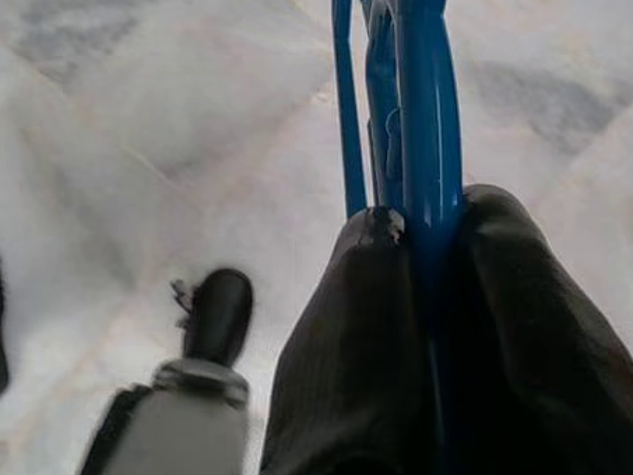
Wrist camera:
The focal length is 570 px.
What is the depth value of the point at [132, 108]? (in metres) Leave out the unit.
0.647
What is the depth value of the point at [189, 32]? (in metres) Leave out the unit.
0.643
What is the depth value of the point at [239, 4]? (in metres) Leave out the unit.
0.642
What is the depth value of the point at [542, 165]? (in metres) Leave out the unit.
0.682
